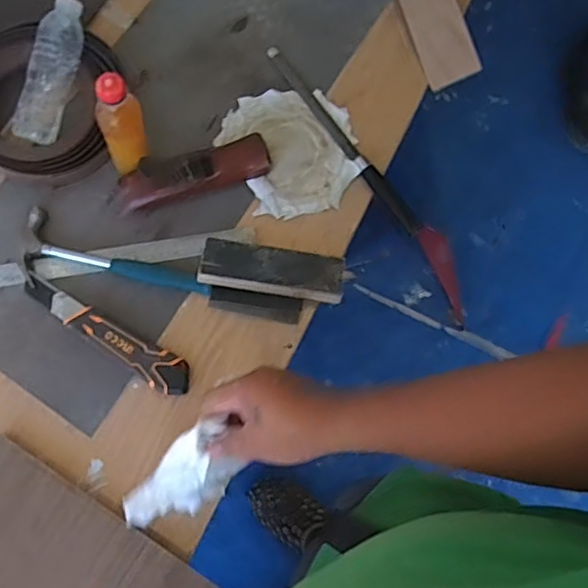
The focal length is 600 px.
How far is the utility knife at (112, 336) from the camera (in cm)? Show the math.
Opposite edges: (27, 293), (189, 386)
Actual span across the line of sight ≈ 22.4 cm
Span in the image = sqrt((189 - 27)^2 + (386 - 293)^2) = 187 px
Depth = focal length * actual span / span in the image = 600 * 22.4 / 187 = 71.9 cm
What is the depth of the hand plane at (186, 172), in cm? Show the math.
Opposite edges: (118, 192), (269, 151)
Actual span across the line of sight ≈ 20.0 cm
Span in the image = sqrt((269 - 118)^2 + (192 - 151)^2) = 156 px
Depth = focal length * actual span / span in the image = 600 * 20.0 / 156 = 76.9 cm
